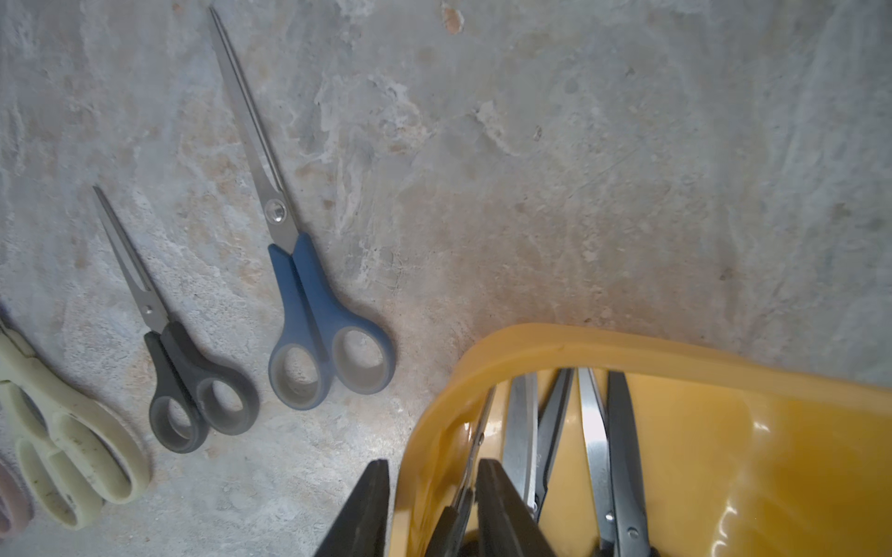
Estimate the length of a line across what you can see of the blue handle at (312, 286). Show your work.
Real size ~ 6.8 cm
Endpoints: (299, 234), (334, 374)
Size in pixels = sqrt((334 - 299)**2 + (374 - 234)**2) = 144 px
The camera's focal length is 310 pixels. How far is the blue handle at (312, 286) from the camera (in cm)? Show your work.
Distance = focal length * real size / size in pixels = 310 * 6.8 / 144 = 14.6 cm
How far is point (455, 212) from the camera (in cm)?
14.3
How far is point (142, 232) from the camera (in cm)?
16.8
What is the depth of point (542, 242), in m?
0.139
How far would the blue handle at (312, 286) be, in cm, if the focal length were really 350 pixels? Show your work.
Distance = focal length * real size / size in pixels = 350 * 6.8 / 144 = 16.5 cm
